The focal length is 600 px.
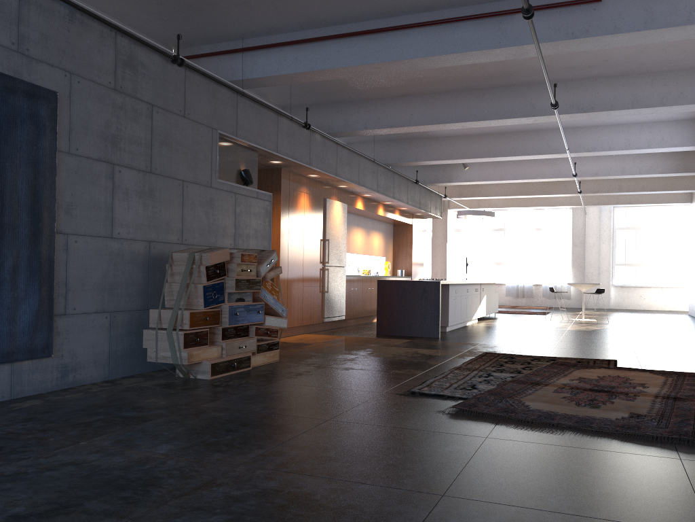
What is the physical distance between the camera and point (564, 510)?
8.61 feet

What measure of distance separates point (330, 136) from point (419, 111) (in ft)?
4.97

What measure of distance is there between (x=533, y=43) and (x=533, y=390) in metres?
3.58

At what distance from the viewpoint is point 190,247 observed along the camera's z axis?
6.72 meters

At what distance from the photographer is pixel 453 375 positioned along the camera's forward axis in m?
6.06

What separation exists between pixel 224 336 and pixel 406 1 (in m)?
4.05

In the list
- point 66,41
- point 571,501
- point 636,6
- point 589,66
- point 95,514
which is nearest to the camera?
point 95,514

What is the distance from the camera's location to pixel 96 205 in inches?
216

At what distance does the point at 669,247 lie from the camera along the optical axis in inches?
848

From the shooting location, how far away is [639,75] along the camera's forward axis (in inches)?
337

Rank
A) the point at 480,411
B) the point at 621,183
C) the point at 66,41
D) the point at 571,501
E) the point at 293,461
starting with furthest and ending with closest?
1. the point at 621,183
2. the point at 66,41
3. the point at 480,411
4. the point at 293,461
5. the point at 571,501

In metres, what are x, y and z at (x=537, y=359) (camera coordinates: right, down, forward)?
(2.05, 1.06, 7.52)

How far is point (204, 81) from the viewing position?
6920mm

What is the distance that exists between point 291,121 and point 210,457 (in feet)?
21.1

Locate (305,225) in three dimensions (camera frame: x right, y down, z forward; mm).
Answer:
(-1161, -829, 10355)

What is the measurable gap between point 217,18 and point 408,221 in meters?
9.36

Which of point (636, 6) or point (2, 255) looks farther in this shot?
point (636, 6)

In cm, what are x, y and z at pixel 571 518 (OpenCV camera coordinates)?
(84, 103, 254)

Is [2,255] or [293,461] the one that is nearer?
[293,461]

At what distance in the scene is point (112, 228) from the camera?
5.66 meters

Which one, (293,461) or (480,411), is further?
(480,411)

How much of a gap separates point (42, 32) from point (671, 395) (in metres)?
6.08

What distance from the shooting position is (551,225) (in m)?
22.7
